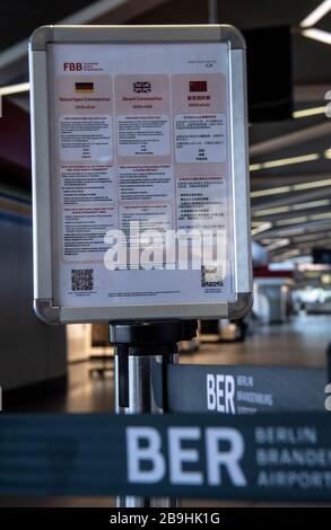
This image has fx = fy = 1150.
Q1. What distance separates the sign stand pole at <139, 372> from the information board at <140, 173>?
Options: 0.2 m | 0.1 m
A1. 0.2 m

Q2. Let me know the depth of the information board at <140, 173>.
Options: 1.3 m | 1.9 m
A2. 1.3 m

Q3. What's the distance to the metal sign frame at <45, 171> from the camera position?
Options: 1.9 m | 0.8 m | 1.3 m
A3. 1.3 m

